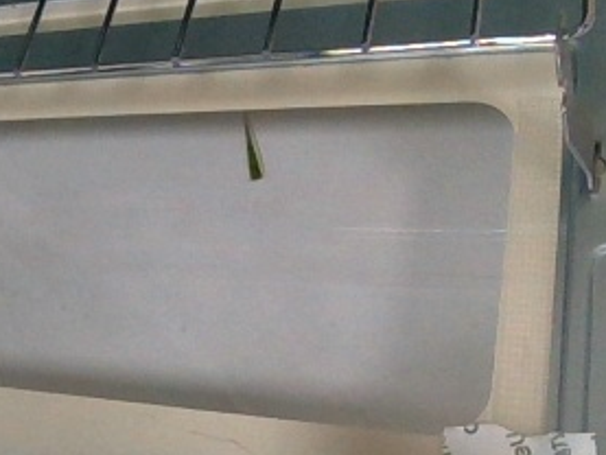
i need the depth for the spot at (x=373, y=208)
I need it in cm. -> 26.4 centimeters
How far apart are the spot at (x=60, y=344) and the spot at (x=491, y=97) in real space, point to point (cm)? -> 14.6 centimeters
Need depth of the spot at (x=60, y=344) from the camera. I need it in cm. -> 26.6 centimeters
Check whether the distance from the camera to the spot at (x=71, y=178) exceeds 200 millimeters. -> yes
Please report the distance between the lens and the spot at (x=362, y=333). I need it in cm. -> 24.4 centimeters
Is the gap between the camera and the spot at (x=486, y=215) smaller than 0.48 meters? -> yes
